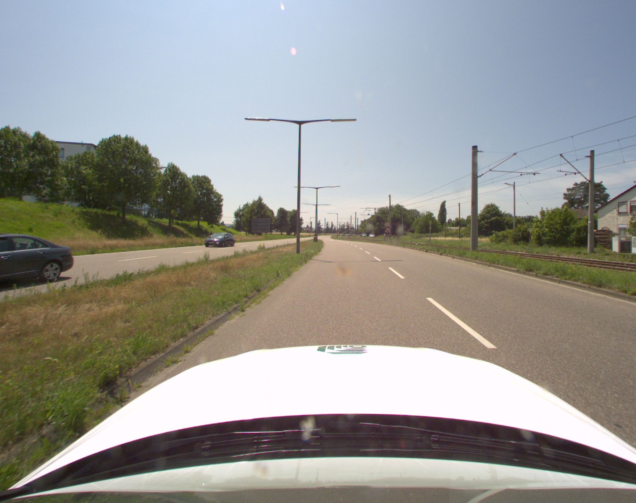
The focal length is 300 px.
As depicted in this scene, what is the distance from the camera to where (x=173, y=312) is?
16.6 feet

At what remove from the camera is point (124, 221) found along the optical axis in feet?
125

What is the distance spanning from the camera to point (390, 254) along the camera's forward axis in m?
19.0

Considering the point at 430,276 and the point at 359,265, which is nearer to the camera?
the point at 430,276

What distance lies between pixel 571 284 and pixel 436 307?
459cm

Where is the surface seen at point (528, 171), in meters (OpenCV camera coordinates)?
(14.32, -5.35, 19.18)

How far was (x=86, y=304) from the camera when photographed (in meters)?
5.56

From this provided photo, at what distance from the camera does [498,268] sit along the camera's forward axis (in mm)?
11178

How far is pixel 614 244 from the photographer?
25.1 meters

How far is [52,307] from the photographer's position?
5448mm

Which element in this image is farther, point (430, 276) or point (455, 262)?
point (455, 262)

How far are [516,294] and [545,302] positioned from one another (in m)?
0.81

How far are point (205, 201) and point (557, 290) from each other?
5411 cm

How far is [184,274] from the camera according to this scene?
9058 mm

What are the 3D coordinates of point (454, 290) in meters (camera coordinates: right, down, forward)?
(3.42, 0.96, 7.40)

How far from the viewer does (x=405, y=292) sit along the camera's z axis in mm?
7430

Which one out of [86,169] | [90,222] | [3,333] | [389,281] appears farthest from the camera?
[86,169]

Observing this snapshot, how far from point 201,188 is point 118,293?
176 ft

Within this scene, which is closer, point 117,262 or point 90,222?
point 117,262

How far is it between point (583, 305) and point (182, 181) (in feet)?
163

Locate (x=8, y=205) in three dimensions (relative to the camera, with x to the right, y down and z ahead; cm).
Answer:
(-2627, -399, 2738)

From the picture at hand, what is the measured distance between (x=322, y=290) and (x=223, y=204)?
54.7m

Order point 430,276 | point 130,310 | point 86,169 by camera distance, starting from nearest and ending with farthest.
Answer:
point 130,310 → point 430,276 → point 86,169
